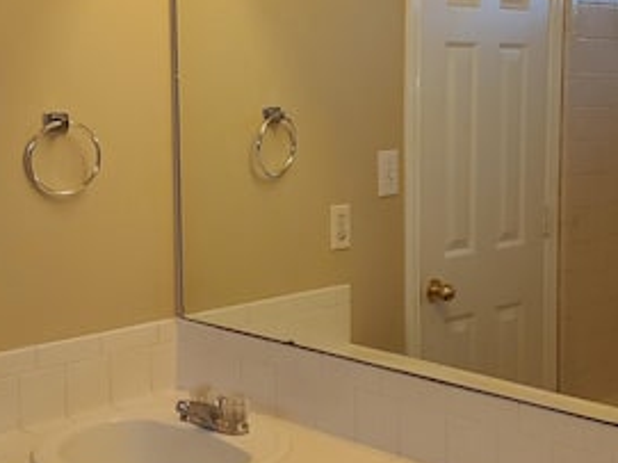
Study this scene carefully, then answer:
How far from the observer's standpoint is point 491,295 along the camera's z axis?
1.89 metres

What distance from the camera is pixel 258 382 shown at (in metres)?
2.17

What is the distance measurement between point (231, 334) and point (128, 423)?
27 cm

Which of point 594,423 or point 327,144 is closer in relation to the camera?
point 594,423

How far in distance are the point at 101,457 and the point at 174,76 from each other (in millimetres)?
787

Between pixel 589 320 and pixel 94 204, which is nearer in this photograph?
pixel 589 320

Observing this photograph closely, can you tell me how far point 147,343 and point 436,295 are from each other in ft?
2.17

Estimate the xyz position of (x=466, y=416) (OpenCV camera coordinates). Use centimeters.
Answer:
(26, 31, 180)

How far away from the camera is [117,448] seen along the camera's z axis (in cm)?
210

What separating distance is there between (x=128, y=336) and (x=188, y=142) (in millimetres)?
424

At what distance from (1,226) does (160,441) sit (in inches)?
20.2

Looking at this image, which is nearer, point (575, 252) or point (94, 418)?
point (575, 252)

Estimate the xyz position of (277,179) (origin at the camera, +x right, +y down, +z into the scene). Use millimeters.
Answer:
(-67, -111, 2245)

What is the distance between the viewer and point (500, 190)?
1.88 meters

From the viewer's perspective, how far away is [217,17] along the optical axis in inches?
87.9

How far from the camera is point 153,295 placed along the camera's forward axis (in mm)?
2272

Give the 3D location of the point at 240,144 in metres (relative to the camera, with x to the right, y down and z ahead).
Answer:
(-0.14, -0.18, 2.26)

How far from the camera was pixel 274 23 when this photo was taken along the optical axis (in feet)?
7.27

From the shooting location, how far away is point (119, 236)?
7.20 ft

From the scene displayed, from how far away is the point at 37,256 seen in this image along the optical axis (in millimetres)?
2066

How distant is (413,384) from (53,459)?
642mm
